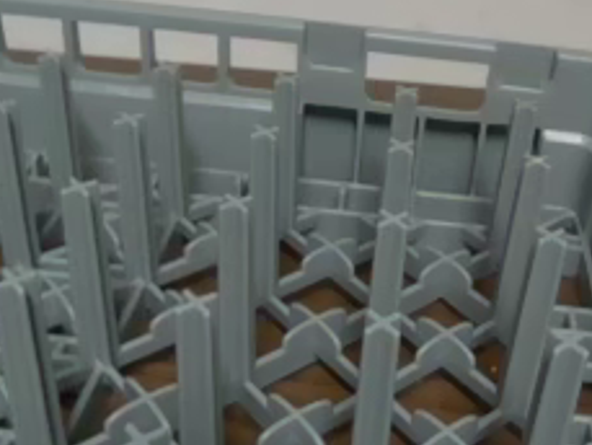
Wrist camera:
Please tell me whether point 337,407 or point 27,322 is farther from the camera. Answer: point 337,407
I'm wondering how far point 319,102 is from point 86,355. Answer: 169 millimeters
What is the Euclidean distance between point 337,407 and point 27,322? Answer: 116 millimeters
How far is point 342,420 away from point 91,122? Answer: 204 millimeters
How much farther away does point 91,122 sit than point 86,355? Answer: 107 millimeters
